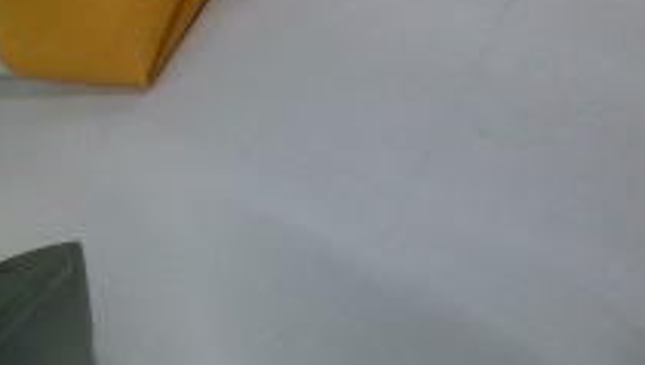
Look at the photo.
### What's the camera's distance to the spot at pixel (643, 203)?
I'd estimate 4.9 in.

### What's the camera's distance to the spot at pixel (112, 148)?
I'd estimate 6.4 in.

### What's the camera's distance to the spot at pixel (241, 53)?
I'd estimate 6.5 in.

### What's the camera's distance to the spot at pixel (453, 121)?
I'd estimate 5.6 in.

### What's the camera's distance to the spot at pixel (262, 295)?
I'd estimate 5.3 in.

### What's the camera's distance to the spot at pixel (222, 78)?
I'd estimate 6.4 in.

